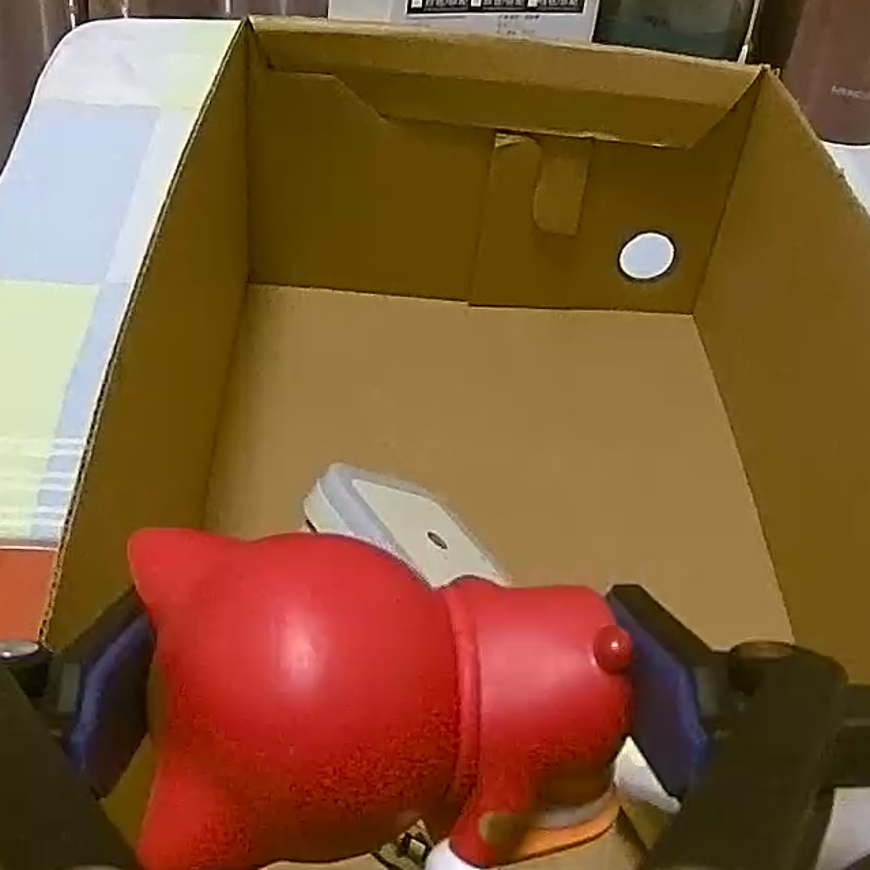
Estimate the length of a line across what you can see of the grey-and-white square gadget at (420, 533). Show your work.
Real size: about 6.5 cm
Endpoints: (314, 484), (506, 573)
Size in the image = sqrt((506 - 314)^2 + (573 - 484)^2) = 212 px
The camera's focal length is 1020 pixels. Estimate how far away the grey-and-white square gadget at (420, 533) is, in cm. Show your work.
Distance = focal length * real size / size in the image = 1020 * 6.5 / 212 = 31.3 cm
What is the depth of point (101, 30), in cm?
66.2
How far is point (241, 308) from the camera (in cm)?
42.9
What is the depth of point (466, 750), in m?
0.121
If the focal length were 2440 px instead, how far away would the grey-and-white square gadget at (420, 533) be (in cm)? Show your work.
Distance = focal length * real size / size in the image = 2440 * 6.5 / 212 = 74.8 cm
